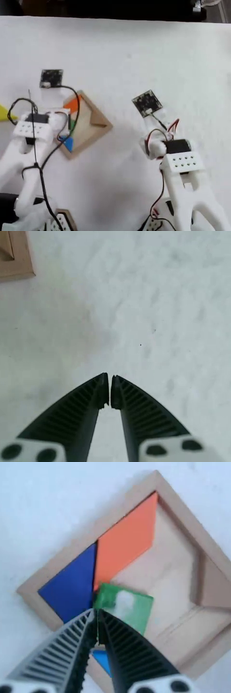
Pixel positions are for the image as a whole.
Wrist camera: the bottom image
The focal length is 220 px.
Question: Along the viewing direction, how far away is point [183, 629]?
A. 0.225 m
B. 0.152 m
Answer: B

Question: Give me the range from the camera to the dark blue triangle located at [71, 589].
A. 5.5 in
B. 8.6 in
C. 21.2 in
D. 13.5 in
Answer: A

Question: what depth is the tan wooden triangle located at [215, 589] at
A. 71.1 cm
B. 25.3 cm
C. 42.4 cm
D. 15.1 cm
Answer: D

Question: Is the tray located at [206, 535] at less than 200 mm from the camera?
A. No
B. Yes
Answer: B

